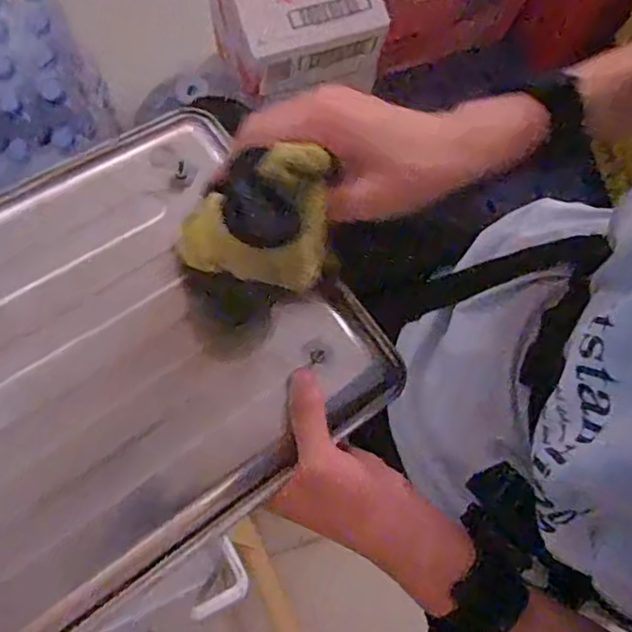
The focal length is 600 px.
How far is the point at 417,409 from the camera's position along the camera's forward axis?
0.535 m

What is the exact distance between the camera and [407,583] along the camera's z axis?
0.340m

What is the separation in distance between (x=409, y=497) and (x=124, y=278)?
0.213m

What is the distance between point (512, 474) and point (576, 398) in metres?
0.062

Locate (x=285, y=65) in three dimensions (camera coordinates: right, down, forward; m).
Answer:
(-0.066, -0.450, 1.093)

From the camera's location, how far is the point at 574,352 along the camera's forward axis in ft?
1.162

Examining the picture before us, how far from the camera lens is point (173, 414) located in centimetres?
33.9

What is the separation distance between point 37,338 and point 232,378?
0.115 meters

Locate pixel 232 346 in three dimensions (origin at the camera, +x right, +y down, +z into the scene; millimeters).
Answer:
(-55, 20, 364)

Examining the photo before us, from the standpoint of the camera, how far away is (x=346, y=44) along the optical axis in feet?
3.661

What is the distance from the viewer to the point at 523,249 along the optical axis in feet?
1.621

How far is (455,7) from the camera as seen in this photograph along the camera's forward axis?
1359 millimetres

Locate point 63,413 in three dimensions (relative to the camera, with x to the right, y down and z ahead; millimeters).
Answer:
(-140, 54, 313)

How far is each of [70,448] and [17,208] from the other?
0.157 metres

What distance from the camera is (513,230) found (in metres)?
0.520

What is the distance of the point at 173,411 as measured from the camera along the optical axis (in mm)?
340
